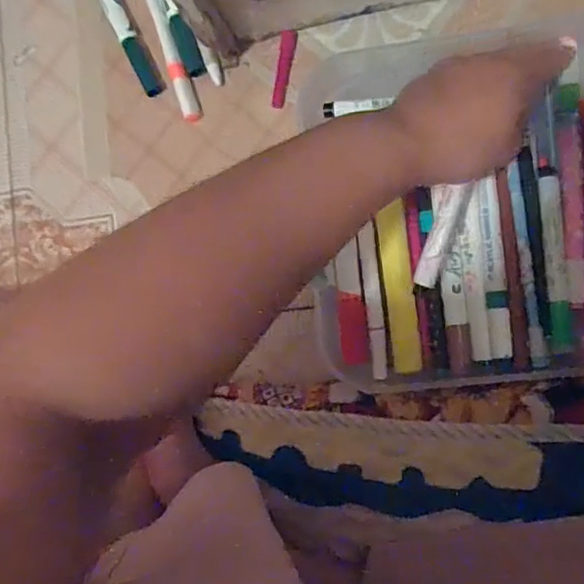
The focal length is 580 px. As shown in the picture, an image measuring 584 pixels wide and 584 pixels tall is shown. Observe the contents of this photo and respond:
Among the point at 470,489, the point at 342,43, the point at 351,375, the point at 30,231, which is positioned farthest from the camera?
the point at 30,231

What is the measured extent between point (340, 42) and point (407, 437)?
293mm

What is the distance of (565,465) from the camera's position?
337mm

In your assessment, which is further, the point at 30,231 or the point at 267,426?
the point at 30,231

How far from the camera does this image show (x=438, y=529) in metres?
0.347

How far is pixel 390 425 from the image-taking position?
0.368m

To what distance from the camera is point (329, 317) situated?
0.389 meters

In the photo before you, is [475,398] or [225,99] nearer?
[475,398]

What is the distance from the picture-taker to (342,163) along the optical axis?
0.267m

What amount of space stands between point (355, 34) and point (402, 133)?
20.9 cm

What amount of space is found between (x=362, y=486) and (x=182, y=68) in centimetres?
33.9

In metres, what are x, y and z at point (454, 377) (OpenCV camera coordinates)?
(0.106, 0.056, 0.369)

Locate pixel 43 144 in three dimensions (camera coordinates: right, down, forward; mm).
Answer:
(-201, -120, 494)

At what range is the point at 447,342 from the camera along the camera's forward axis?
372 mm

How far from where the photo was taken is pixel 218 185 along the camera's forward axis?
0.840 ft

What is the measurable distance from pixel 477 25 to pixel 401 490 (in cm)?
33.5

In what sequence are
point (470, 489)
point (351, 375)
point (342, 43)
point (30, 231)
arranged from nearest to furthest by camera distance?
point (470, 489) < point (351, 375) < point (342, 43) < point (30, 231)

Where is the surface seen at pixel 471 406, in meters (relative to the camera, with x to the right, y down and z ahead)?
(0.114, 0.073, 0.360)

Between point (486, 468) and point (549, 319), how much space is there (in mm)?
100

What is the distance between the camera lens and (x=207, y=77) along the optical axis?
0.464m

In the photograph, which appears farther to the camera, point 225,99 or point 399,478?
point 225,99

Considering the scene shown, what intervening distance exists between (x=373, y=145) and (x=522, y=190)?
5.54 inches

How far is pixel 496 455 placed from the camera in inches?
13.71
